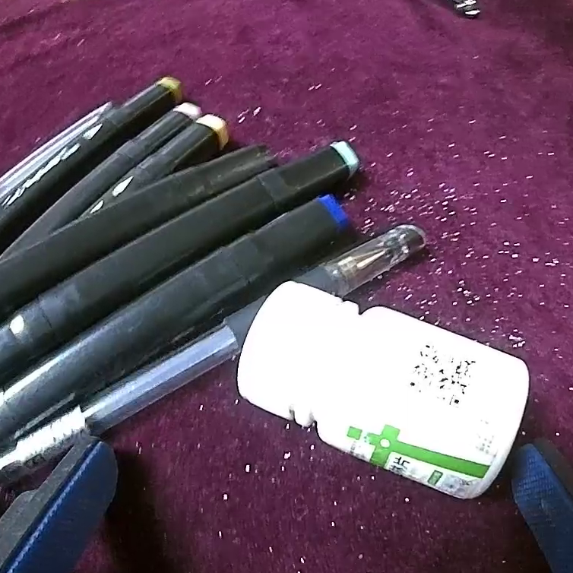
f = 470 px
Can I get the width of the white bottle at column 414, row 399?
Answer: 1.2 in
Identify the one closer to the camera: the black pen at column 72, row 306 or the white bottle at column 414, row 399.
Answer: The white bottle
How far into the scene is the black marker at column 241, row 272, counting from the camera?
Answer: 5.0 in
